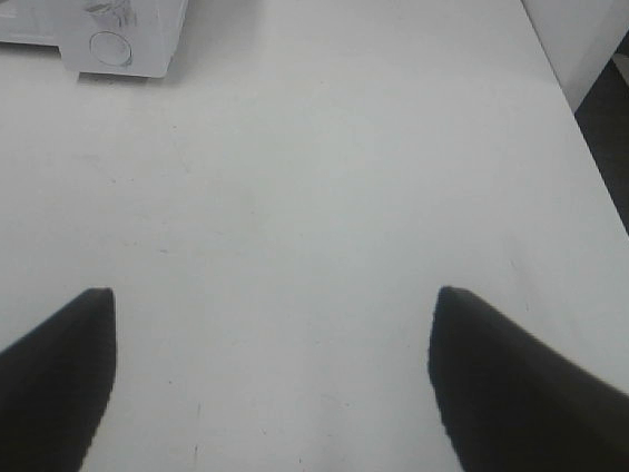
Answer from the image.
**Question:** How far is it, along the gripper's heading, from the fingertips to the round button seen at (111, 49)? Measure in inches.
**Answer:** 16 inches.

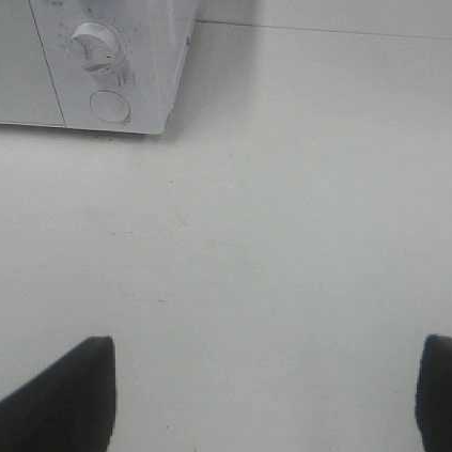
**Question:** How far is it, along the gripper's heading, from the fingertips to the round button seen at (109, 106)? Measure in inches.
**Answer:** 16 inches.

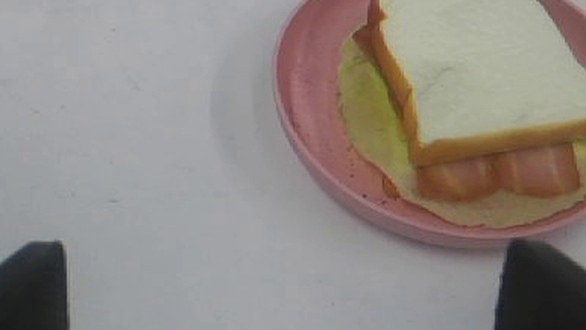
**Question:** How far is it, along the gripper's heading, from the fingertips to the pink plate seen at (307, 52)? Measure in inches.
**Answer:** 14 inches.

